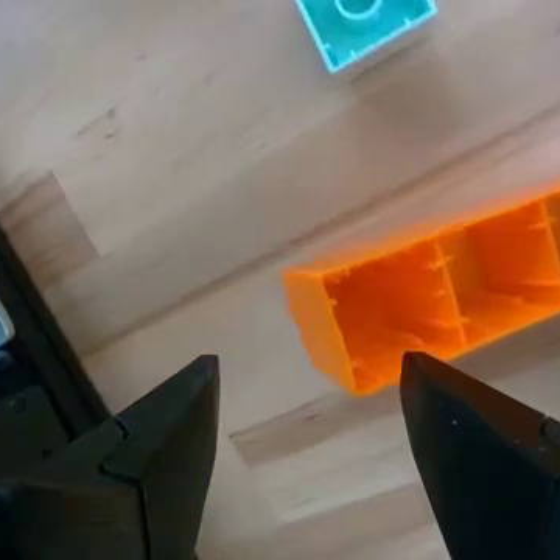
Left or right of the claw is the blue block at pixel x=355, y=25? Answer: Right
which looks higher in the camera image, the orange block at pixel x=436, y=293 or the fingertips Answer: The orange block at pixel x=436, y=293
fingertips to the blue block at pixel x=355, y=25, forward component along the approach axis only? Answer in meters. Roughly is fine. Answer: 0.06 m
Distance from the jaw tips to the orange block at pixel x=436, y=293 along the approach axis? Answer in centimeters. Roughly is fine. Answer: 2 cm
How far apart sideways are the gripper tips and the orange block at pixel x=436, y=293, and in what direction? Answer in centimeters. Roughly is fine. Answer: 3 cm right
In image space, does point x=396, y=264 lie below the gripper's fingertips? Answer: No
